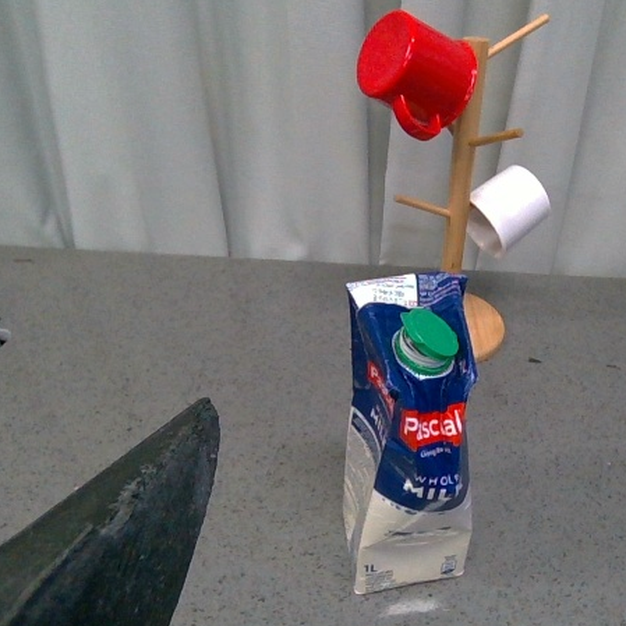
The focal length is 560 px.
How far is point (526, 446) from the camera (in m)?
0.478
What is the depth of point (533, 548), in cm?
39.6
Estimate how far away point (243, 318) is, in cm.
61.3
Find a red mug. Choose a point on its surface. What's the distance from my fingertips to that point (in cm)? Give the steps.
Where the fingertips would meet: pixel (451, 419), depth: about 10.2 cm
Red mug: pixel (418, 71), depth: about 40.3 cm
Forward = object depth - fingertip depth = 40.3 - 10.2 = 30.1 cm
Right of the fingertips: about 0.7 cm
Down from the fingertips: about -19.7 cm
Total distance = sqrt(forward^2 + right^2 + down^2) = sqrt(30.1^2 + 0.7^2 + (-19.7)^2) = 36.0 cm
